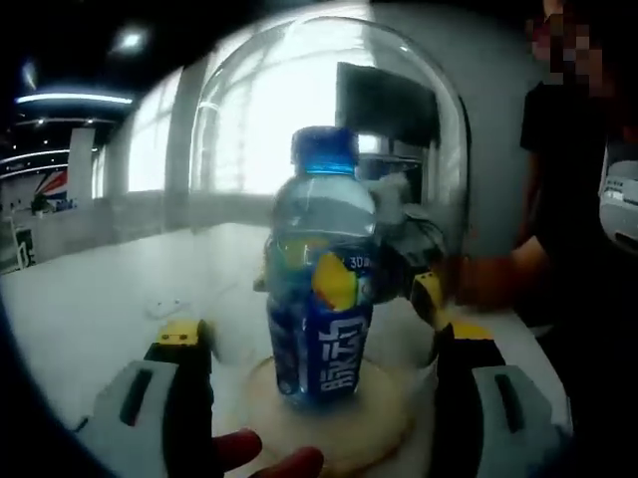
Is the spot at (288, 364) nearer to the camera than the spot at (176, 254), or the other way round?
Answer: The spot at (288, 364)
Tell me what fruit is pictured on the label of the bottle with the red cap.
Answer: The bottle's cap is blue, not red, and its label shows a yellow fruit.
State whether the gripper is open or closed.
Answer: The gripper is open, with its jaws spread apart.
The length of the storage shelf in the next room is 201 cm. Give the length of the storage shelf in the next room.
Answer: 201 cm
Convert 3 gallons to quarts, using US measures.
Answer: 3 US gallons is 12 quarts.
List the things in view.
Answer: Drink bottle, clear dome, round base, white table, gripper jaws, fingertips, person in dark clothing, dark screen, windows, ceiling lights
What's the as-the-crow-flies distance from the spot at (183, 338) to the blue-capped Mizone bottle located at (319, 329) in centimeters?
Answer: 6.7 cm
